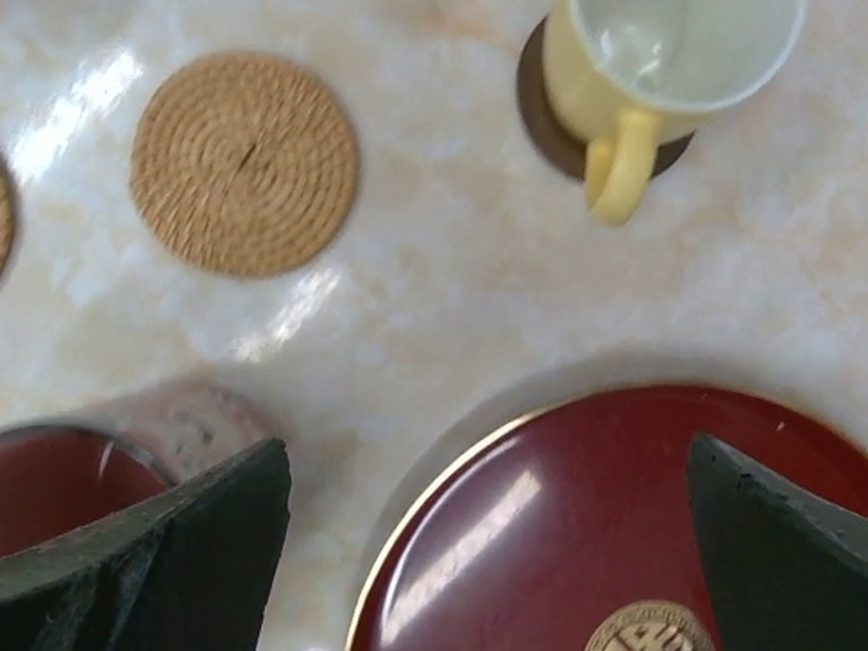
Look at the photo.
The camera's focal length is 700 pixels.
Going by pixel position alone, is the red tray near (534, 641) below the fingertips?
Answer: yes
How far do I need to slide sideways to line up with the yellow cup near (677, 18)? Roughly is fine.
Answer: right by 82 mm
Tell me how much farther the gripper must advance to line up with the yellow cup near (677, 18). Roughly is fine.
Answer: 246 mm
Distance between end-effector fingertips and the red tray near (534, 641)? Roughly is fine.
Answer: 230 mm
